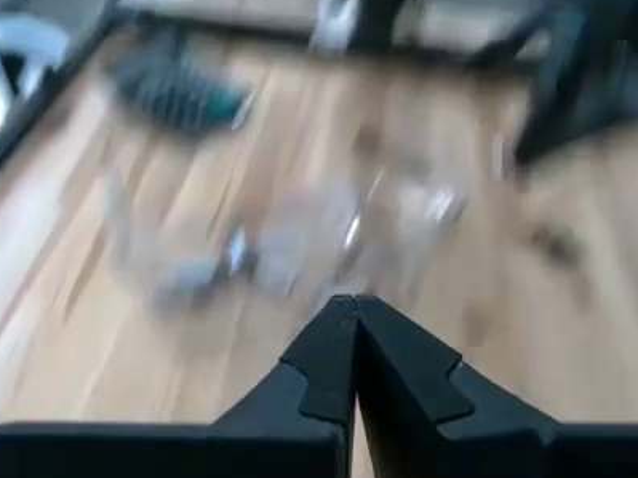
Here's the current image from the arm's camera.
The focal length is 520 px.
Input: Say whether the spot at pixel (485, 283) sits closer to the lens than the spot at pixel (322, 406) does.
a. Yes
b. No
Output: b
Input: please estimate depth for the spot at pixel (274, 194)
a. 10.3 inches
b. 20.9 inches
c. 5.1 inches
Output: b
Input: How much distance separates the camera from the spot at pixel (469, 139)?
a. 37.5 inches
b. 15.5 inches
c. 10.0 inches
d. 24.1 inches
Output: d
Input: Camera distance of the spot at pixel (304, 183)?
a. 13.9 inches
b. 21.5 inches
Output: b
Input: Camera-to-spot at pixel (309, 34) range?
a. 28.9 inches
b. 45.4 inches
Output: a
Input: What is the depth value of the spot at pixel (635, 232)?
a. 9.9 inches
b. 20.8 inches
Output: b
